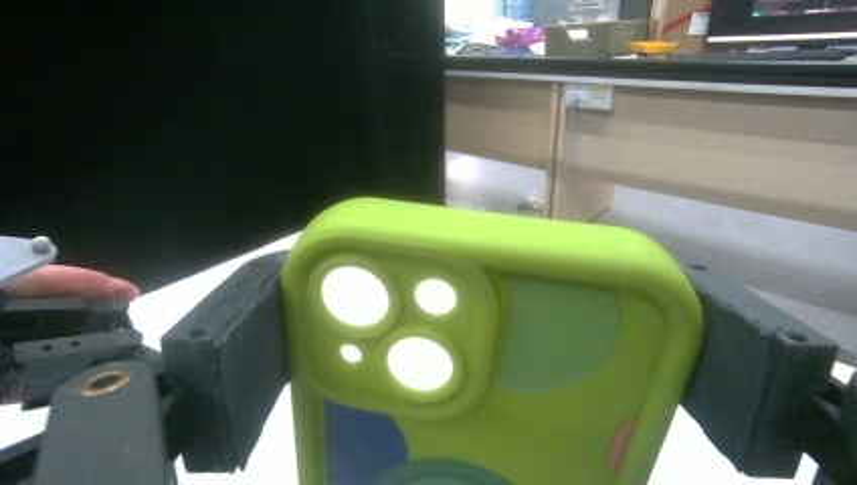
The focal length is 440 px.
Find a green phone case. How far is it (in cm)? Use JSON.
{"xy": [496, 332], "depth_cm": 8.1}
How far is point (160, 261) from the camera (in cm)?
96.4
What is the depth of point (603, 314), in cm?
7.8
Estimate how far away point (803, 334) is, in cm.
6.7
